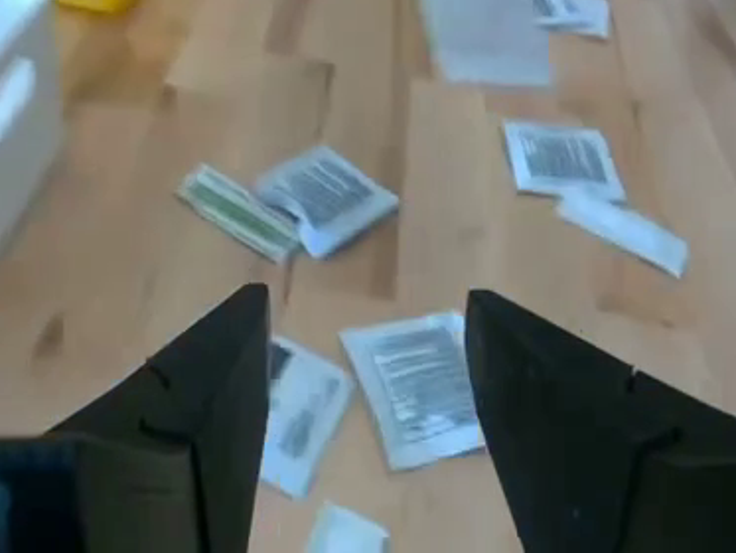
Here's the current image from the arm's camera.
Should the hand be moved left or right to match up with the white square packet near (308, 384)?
left
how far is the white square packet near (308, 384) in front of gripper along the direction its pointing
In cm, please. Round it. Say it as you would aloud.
ten centimetres
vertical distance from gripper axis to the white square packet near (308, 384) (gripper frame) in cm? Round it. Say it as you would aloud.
nine centimetres down
